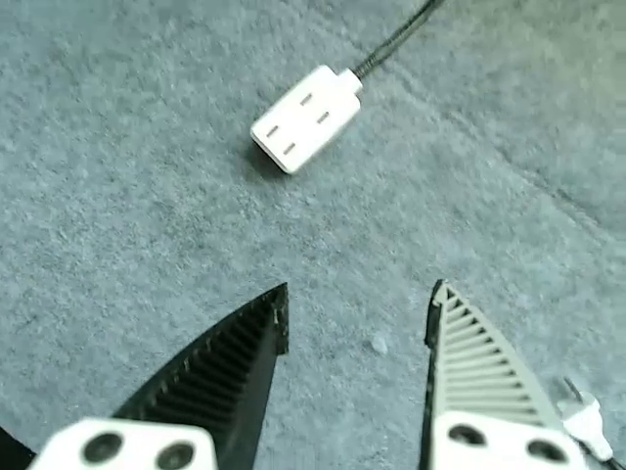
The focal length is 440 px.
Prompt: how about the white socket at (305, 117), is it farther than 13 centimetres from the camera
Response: Yes.

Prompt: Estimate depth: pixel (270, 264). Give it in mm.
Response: About 237 millimetres.

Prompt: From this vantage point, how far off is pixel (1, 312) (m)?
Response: About 0.256 metres.

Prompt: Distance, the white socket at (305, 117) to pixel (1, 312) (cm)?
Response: About 20.9 centimetres.

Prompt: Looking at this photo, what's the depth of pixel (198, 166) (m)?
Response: About 0.233 metres.

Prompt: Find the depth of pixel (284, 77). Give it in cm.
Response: About 22.3 centimetres.

